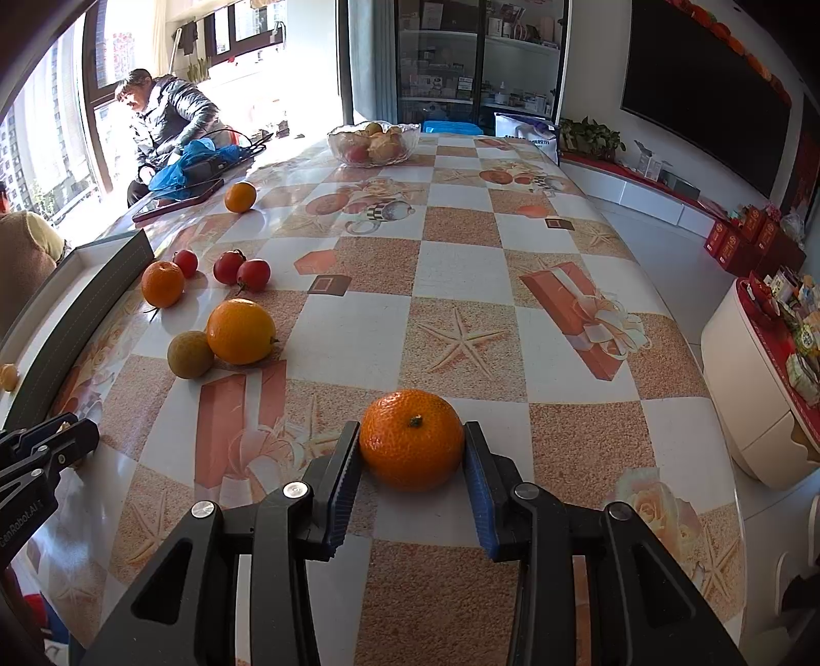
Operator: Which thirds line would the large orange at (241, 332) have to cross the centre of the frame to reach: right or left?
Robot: right
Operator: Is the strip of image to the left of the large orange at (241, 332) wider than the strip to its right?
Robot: no
